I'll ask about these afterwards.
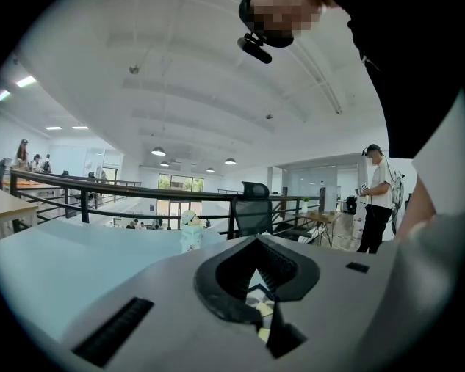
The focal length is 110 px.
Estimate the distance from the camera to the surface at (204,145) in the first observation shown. 5.36 metres.
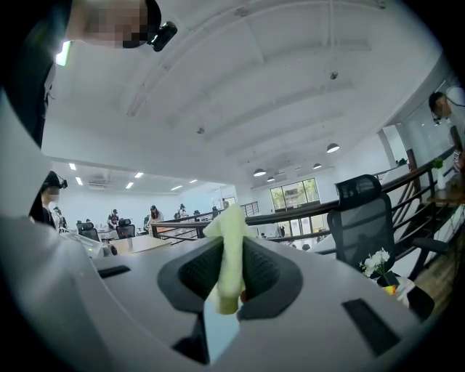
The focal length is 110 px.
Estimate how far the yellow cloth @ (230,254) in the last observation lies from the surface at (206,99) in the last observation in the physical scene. 3.11 metres.
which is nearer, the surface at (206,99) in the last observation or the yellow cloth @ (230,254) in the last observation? The yellow cloth @ (230,254) in the last observation.
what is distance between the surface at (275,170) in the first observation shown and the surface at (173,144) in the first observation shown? 5.47 metres.
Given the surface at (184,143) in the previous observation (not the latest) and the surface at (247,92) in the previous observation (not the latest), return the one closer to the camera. The surface at (247,92) in the previous observation (not the latest).
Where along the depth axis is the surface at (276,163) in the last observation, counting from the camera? 6.15 metres.
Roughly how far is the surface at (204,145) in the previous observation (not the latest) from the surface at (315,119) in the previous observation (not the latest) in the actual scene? 5.06 metres.
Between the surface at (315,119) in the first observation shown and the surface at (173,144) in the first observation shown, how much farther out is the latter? 2.20 metres.
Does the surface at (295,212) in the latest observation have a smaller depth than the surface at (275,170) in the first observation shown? Yep.
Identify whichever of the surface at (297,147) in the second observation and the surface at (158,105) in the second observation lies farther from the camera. The surface at (297,147) in the second observation.
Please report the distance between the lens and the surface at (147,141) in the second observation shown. 2.13 metres.
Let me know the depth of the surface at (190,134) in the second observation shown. 3.34 metres.
